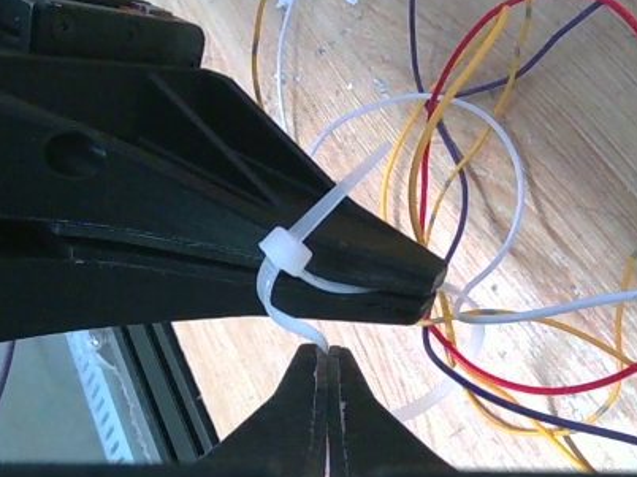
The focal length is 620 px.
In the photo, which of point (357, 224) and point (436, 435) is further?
point (436, 435)

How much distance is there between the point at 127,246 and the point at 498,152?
0.127 metres

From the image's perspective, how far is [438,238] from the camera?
0.218 m

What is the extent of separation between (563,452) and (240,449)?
13.6 cm

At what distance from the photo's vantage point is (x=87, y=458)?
44.8 cm

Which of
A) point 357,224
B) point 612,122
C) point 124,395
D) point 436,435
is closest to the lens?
point 357,224

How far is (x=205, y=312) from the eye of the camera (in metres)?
0.129

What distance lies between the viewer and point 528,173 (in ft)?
0.632

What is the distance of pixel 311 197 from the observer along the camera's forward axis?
14.7 centimetres

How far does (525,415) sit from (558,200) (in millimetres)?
68

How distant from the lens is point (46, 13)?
0.126 meters

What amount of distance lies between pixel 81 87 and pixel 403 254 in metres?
0.074

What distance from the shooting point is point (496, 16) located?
193mm

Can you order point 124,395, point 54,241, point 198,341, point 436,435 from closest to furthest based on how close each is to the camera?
point 54,241, point 436,435, point 198,341, point 124,395

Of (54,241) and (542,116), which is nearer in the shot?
(54,241)

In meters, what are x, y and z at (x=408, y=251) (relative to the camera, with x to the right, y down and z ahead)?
(0.020, 0.003, 0.136)

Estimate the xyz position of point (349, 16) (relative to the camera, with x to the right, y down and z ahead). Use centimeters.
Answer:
(1.2, -8.7, 25.2)

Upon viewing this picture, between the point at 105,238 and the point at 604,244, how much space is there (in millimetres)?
133

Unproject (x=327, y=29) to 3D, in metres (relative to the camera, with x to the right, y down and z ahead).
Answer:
(0.004, -0.085, 0.262)

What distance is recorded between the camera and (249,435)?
0.088 meters

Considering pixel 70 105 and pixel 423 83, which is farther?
pixel 423 83

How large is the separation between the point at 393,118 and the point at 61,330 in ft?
0.495

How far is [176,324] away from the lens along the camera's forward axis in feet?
1.173
